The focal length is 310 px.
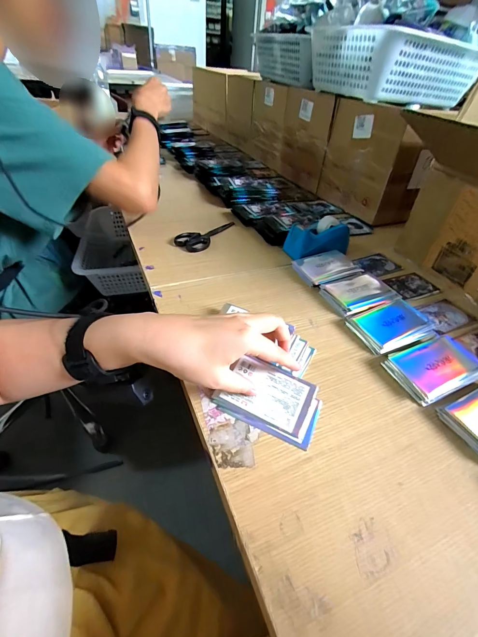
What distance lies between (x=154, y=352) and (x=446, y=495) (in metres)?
0.281

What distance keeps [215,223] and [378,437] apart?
1.602 ft

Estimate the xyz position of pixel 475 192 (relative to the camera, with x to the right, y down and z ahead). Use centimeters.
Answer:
(35.5, -18.9, 45.9)

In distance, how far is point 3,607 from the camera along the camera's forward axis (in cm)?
24.2

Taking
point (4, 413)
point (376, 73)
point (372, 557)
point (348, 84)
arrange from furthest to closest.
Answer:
point (4, 413) > point (348, 84) > point (376, 73) > point (372, 557)

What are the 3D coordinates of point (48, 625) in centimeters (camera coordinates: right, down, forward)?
(-15.4, 24.9, 24.7)

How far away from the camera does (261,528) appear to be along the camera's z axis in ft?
0.776

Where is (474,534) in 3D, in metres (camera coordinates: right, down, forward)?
(0.190, 0.174, 0.246)

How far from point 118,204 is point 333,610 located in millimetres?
583

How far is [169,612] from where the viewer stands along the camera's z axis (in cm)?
32.3

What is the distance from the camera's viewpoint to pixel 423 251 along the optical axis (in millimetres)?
553

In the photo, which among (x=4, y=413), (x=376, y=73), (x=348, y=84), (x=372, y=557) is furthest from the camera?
(x=4, y=413)

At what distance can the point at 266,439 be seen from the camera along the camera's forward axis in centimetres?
29.0

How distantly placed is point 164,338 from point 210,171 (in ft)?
2.268

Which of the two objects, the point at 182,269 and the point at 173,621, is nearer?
the point at 173,621

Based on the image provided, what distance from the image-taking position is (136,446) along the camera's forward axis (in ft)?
3.271

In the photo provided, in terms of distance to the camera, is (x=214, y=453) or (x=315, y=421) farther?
(x=315, y=421)

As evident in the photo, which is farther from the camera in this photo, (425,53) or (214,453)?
(425,53)

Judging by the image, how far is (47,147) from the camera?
1.542 feet

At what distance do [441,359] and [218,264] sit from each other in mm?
342

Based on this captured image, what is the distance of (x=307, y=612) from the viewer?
0.203m

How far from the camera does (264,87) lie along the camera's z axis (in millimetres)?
909

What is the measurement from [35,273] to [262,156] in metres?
0.776
